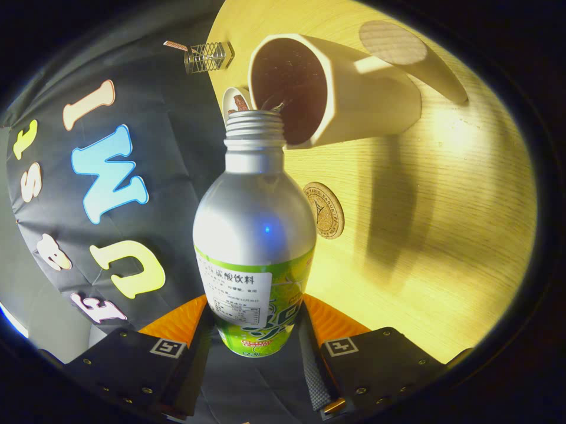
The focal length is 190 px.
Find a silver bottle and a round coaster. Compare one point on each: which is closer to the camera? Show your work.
Silver bottle: pixel (254, 225), depth ≈ 7.6 cm
Round coaster: pixel (322, 199), depth ≈ 27.3 cm
Compare the depths: 7.6 < 27.3
Closer: silver bottle
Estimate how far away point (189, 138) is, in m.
0.571
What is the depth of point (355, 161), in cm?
19.3
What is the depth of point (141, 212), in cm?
59.1
